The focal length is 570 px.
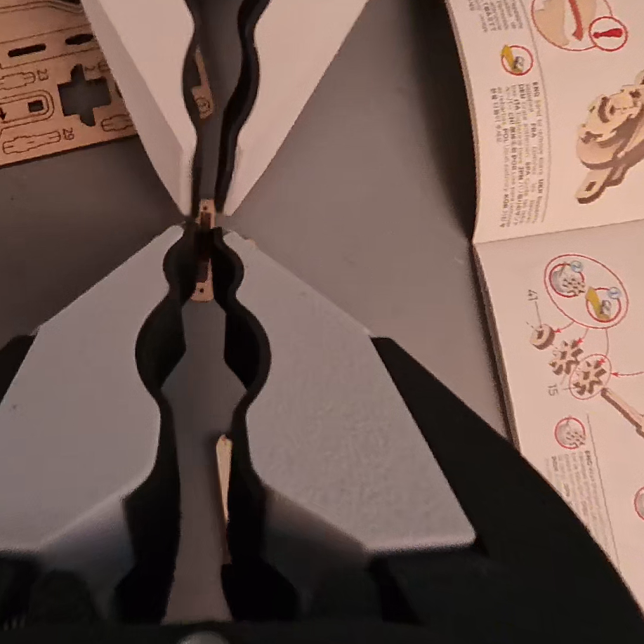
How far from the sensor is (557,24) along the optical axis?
166mm

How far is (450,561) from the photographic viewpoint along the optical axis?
0.07 metres

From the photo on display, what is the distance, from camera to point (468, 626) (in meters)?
0.06

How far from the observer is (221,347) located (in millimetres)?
158

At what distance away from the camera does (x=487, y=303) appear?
174 mm

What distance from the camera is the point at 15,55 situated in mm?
145

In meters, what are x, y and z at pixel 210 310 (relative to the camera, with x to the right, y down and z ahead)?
(-0.034, -0.004, 0.158)

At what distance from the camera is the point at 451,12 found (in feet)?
0.53

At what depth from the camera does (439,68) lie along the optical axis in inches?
6.93

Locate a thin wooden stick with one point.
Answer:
[222,496]
